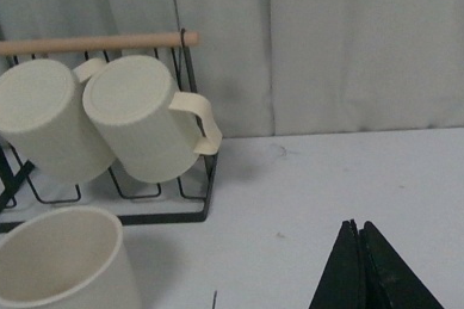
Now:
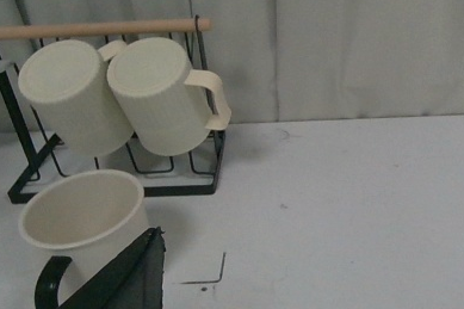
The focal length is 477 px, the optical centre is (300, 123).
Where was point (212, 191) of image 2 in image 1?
[203, 218]
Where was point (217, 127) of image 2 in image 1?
[207, 151]
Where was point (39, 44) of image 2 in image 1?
[13, 61]
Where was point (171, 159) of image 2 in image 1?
[158, 184]
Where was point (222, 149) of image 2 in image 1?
[214, 169]
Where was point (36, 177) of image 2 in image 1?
[12, 203]
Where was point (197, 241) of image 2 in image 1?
[186, 278]
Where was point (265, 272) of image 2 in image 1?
out of view
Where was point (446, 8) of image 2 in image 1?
[456, 16]
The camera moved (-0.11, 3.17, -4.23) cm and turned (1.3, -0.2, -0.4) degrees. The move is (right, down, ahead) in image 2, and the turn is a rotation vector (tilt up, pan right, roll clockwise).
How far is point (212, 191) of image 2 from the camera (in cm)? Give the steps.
In image 1: (203, 218)
Lens distortion: small
With the camera's turn undone = (203, 218) rotated by (-1.3, 0.2, 0.4) degrees = (204, 229)
Disparity in y = 229 − 191 = 38 px
Pixels from centre = 229 − 123 = 106 px
Depth = (focal length × move down − pixels from centre × move ahead) / disparity = (477 × 3.17 − 106 × (-4.23)) / 38 = (1512.09 − (-448.38)) / 38 = 1960.47 / 38 = 51.6 cm
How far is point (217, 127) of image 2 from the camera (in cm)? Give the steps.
In image 1: (207, 151)
Lens distortion: small
With the camera's turn undone = (207, 151) rotated by (-1.3, 0.2, 0.4) degrees = (208, 161)
Disparity in y = 161 − 127 = 34 px
Pixels from centre = 161 − 123 = 38 px
Depth = (focal length × move down − pixels from centre × move ahead) / disparity = (477 × 3.17 − 38 × (-4.23)) / 34 = (1512.09 − (-160.74)) / 34 = 1672.83 / 34 = 49.2 cm
